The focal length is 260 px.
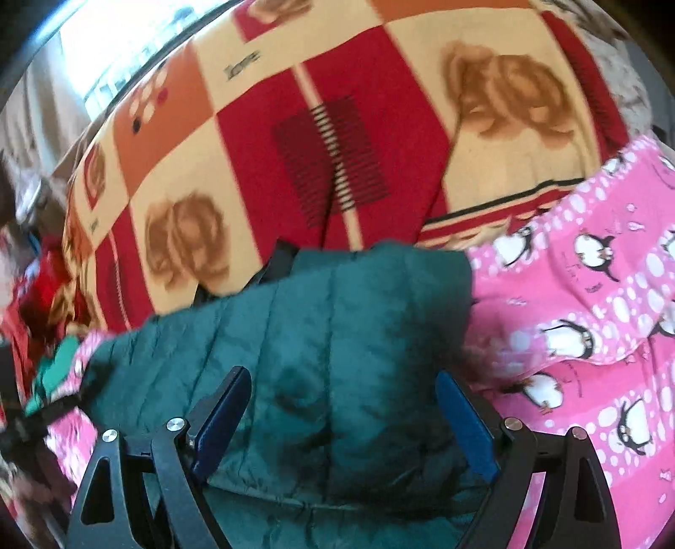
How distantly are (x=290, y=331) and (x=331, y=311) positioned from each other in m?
0.03

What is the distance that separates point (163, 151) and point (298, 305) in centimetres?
36.5

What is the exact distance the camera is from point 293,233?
0.965 ft

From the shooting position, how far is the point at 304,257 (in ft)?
0.90

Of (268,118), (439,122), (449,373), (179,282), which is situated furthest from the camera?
(179,282)

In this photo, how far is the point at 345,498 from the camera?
118mm

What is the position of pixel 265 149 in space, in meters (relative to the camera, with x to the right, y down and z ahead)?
(-0.090, -0.183, 0.272)

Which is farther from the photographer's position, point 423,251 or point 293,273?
point 293,273

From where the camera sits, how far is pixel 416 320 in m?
0.16

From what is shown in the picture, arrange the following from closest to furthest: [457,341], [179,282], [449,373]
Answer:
[449,373]
[457,341]
[179,282]

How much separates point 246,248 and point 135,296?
0.31m

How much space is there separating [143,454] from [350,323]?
0.453 ft

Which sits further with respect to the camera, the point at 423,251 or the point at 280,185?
the point at 280,185

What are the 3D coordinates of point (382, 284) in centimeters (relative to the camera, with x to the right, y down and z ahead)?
(2.9, -1.1, 17.6)

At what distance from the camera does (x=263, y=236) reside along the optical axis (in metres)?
0.30

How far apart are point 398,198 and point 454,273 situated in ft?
0.40

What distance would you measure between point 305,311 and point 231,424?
0.11m

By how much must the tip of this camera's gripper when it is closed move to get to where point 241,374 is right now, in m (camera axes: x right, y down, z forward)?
(-0.044, -0.004, -0.024)

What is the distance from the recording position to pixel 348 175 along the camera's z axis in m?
0.27

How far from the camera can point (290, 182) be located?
0.913ft

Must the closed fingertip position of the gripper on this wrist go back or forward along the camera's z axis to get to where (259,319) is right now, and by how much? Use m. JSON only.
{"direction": "forward", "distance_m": 0.072}

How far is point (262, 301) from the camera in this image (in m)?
0.21

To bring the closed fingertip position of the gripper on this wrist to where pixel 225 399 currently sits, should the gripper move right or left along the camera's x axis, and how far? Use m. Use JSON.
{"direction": "left", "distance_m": 0.044}

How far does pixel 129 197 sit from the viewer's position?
34.9cm

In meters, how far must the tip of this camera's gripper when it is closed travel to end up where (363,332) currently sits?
0.04

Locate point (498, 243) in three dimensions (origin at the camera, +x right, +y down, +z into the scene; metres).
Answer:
(0.161, -0.057, 0.226)

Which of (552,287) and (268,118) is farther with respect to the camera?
(268,118)
